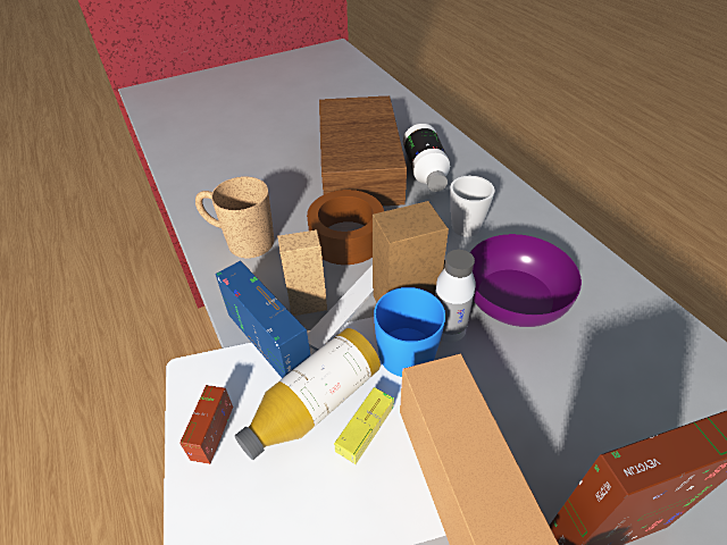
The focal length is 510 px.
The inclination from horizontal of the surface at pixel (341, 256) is 90°.
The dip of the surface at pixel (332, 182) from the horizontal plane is 90°.
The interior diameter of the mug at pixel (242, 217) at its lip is 7.1 centimetres.
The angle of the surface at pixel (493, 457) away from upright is 90°.
